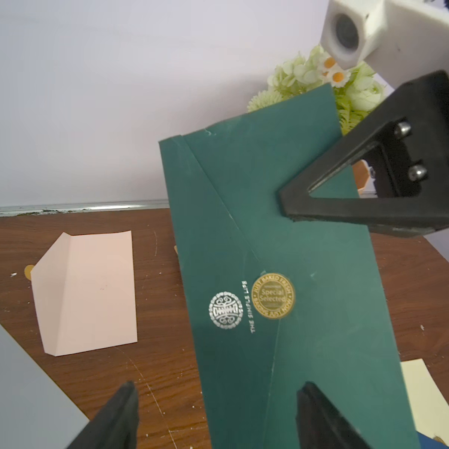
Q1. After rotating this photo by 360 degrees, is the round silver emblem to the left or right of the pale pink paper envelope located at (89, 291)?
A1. Right.

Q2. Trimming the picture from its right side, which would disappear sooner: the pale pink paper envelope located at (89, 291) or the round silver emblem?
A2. The round silver emblem.

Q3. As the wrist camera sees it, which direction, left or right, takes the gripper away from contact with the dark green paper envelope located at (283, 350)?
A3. Left.

